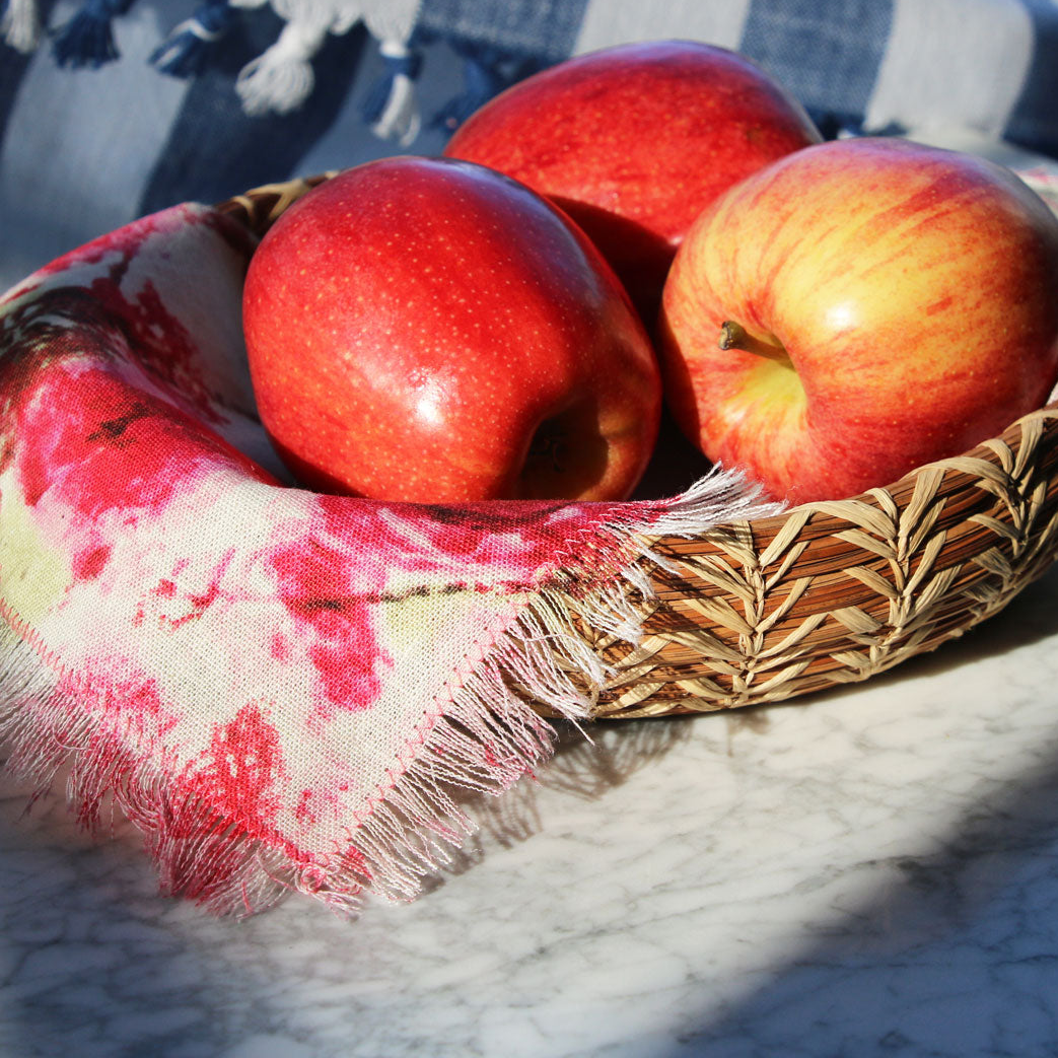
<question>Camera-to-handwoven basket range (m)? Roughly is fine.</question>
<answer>0.31 meters.</answer>
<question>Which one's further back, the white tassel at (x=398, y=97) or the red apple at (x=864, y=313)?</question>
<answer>The white tassel.</answer>
